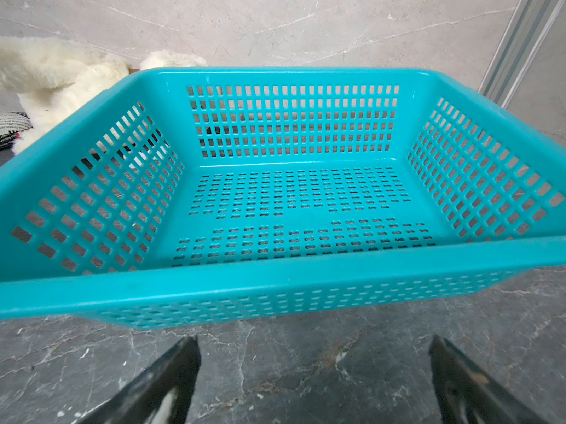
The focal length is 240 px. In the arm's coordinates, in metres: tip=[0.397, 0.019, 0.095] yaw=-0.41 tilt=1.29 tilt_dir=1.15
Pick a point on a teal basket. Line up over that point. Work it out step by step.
Teal basket: pixel (277, 192)
Spot straight below the gripper: (313, 400)
Gap right in the picture ~ -0.048 m
Gap up in the picture ~ 0.180 m
Picture right, in the arm's axes = (cos(yaw), sin(yaw)) = (cos(-0.41), sin(-0.41)) = (0.917, -0.399)
Picture up, in the arm's axes = (-sin(yaw), cos(yaw)) = (0.399, 0.917)
Move = gap right * picture right + gap up * picture up = -0.048 * (0.917, -0.399) + 0.180 * (0.399, 0.917) = (0.028, 0.184) m
Target = tip + move = (0.397, 0.019) + (0.028, 0.184) = (0.425, 0.203) m
Distance to move = sqrt(0.028**2 + 0.184**2) = 0.186 m
Already lined up (within 0.02 m)? 0.186 >= 0.02, so no
